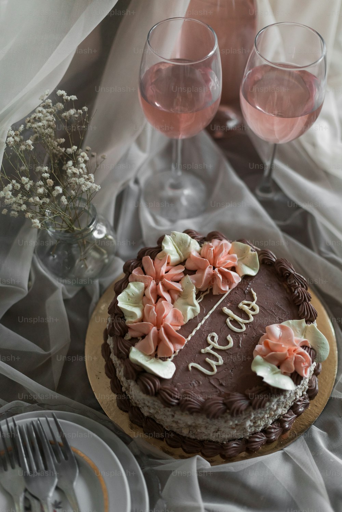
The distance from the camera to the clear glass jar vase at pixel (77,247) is 723 mm.
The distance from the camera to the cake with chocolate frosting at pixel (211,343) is 621 mm.
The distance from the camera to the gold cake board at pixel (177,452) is 622 mm.
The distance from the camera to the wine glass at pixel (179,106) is 684 mm.
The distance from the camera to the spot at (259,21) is 770 mm.
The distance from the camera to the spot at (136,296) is 637 mm.
